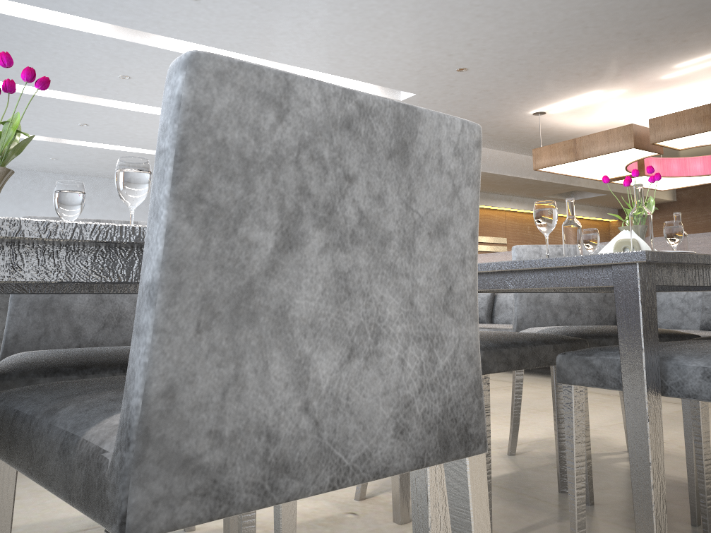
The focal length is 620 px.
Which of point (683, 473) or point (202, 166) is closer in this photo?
point (202, 166)

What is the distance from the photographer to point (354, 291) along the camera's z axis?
61cm

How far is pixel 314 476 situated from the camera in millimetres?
579

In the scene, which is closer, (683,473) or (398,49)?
(683,473)

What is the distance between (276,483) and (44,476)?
23 centimetres

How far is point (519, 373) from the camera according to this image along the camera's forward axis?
90.0 inches

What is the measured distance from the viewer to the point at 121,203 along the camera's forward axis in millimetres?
9753

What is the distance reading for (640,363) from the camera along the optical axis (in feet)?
3.52

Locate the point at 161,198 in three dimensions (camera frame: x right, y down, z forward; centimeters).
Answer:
(-15, -5, 49)

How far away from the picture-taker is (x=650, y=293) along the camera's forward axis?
1.09 meters

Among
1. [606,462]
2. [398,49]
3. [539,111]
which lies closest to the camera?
[606,462]

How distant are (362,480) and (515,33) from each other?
4.47m

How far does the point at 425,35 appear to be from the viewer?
4.50 metres

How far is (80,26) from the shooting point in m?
4.36

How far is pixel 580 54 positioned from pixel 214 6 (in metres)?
2.86

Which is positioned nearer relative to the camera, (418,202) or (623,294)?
(418,202)

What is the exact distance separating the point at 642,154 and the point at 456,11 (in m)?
2.73

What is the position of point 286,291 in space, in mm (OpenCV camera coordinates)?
(-62, 22, 560)

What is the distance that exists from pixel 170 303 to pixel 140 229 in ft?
0.57

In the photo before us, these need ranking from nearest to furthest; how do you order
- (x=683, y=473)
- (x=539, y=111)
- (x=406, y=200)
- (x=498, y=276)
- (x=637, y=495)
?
(x=406, y=200), (x=637, y=495), (x=498, y=276), (x=683, y=473), (x=539, y=111)

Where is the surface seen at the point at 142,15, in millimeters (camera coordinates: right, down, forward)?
(-1447, -1703, 4133)

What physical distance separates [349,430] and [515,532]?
1133mm

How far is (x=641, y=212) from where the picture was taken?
1500 millimetres
